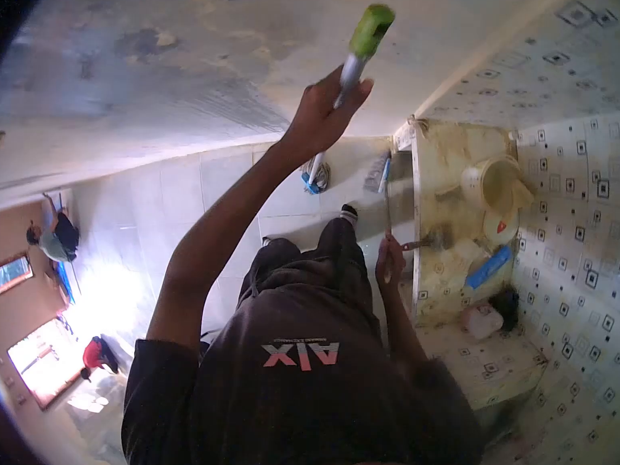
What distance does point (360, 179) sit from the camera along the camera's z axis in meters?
1.412

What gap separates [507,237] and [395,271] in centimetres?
61.6

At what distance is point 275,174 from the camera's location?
29.9cm

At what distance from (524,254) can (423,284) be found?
454 millimetres

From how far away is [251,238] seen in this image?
1587 mm

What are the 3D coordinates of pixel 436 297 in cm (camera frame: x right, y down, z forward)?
(50.9, 27.3, 88.2)

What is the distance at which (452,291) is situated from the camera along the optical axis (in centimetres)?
86.1

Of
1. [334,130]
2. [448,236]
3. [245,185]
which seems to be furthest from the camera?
[448,236]

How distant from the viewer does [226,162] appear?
1.591m

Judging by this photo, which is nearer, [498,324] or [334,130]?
[334,130]

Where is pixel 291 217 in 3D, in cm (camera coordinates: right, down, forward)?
(-11.5, -9.3, 153.7)

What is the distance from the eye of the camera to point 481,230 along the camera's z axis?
2.559ft

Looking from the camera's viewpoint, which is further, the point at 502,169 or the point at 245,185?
the point at 502,169

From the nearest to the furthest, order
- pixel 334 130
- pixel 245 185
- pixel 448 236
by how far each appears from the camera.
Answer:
pixel 334 130, pixel 245 185, pixel 448 236

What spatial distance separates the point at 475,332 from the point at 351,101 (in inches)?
37.14

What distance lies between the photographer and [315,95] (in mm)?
249

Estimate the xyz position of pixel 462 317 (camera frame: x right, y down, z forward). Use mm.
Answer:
(633, 370, 853)

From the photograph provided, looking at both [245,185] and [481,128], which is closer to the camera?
[245,185]

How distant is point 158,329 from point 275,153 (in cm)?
28.5

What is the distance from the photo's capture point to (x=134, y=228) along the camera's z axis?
6.667ft

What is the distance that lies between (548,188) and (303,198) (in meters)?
1.260

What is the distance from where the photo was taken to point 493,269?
2.595ft

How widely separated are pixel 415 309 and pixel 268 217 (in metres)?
1.008
